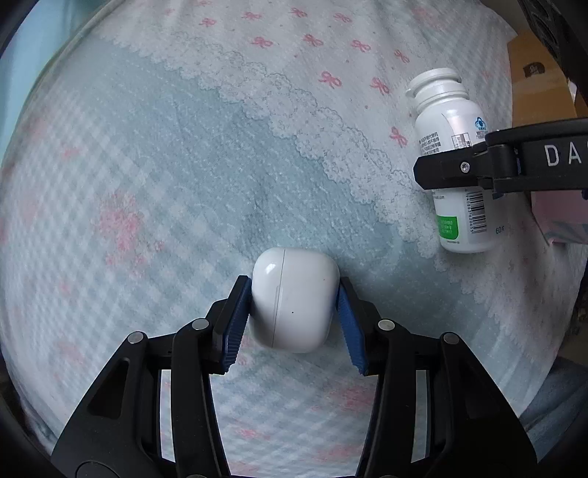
Distance (the point at <389, 139>, the point at <291, 41>) (mm) ... 103
the point at <389, 139> camera depth (mm) ... 134
the point at <133, 236> → the point at <280, 303> length (mm) ... 103
